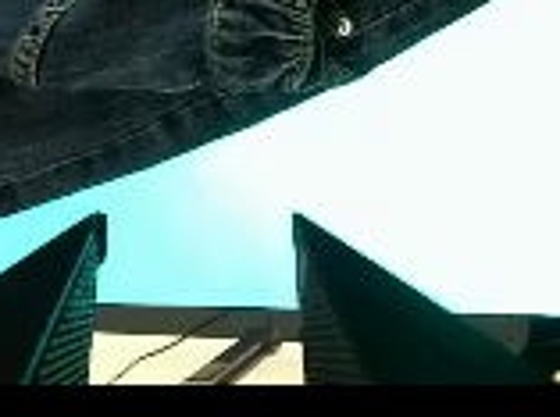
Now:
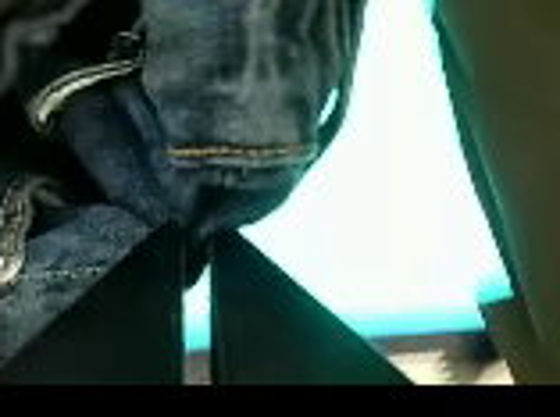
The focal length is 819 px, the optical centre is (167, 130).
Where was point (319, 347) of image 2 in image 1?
on the gripper
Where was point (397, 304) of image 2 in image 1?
[501, 289]
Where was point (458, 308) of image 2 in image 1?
out of view
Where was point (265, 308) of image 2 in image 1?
on the gripper
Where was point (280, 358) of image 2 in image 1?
on the gripper
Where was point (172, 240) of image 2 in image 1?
on the gripper
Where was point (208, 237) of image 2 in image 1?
on the gripper
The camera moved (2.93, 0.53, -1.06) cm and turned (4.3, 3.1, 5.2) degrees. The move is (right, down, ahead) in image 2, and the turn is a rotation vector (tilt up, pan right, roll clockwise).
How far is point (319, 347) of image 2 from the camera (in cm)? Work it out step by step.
Same point in image 1: it moves with the camera, so can't triangulate
Estimated depth ≈ 10.8 cm
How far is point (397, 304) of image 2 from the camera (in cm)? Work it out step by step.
Same point in image 1: (501, 289)
Lens distortion: small
With the camera's turn undone = (501, 289) rotated by (-4.3, -3.1, -5.2) degrees = (471, 321)
Shift in x = 471 − 397 = 74 px
Pixels from centre = 471 − 167 = 304 px
Depth = (focal length × move right − pixels from centre × move ahead) ÷ shift = (819 × 2.93 − 304 × (-1.06)) ÷ 74 = (2399.67 − (-322.24)) ÷ 74 = 2721.91 ÷ 74 = 36.8 cm
